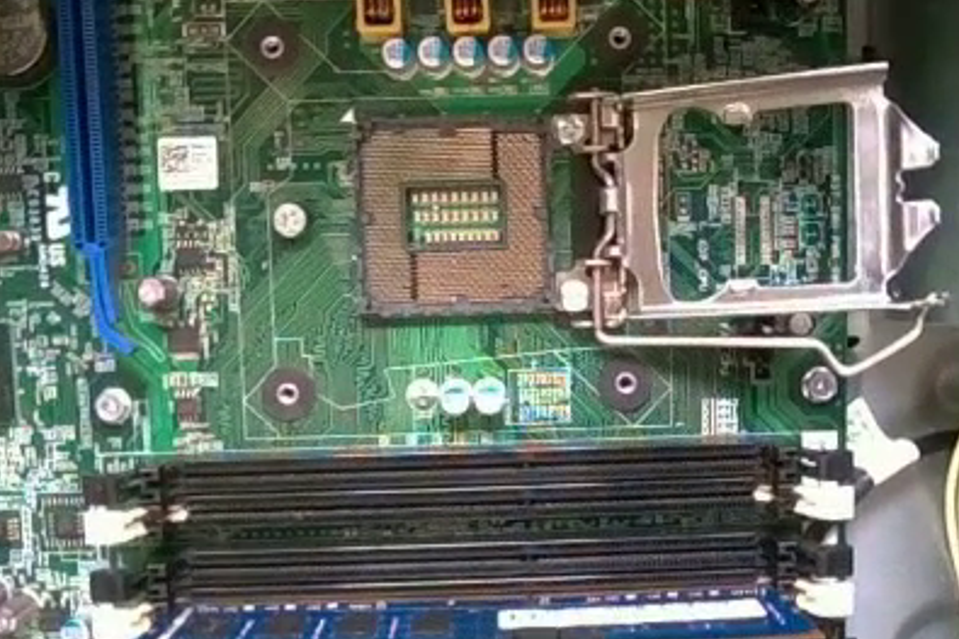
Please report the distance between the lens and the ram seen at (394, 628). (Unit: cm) roughly 19.8 cm
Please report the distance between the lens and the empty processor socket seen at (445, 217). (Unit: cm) roughly 21.0 cm
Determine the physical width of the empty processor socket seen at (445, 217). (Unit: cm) roughly 4.1 cm
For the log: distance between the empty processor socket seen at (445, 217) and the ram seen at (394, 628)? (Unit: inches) roughly 3.5 in
